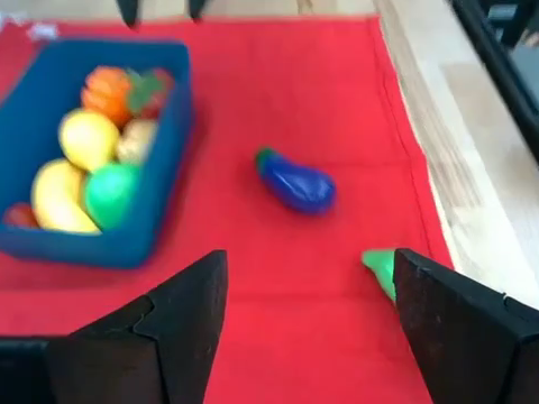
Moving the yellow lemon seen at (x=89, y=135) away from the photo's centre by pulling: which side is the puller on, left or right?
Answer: left
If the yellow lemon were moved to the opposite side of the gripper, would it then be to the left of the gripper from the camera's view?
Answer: no
